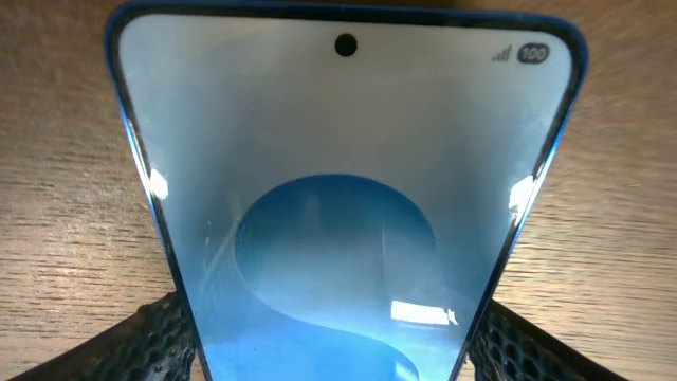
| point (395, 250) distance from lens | 0.078 m. |
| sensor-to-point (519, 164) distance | 0.071 m. |
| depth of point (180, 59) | 0.062 m. |
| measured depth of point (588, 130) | 0.085 m. |
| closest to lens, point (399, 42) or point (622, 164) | Point (399, 42). |
